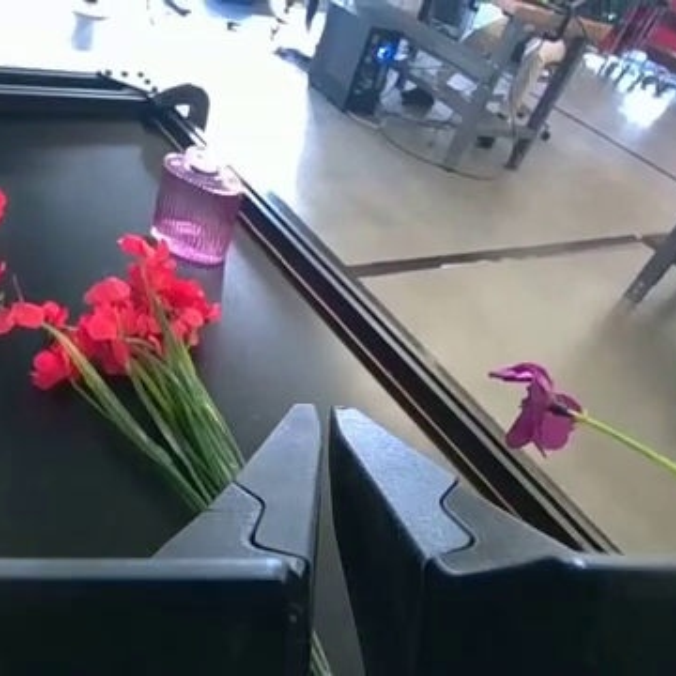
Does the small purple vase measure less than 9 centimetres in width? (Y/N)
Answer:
Y.
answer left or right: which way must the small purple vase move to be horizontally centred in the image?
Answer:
Right.
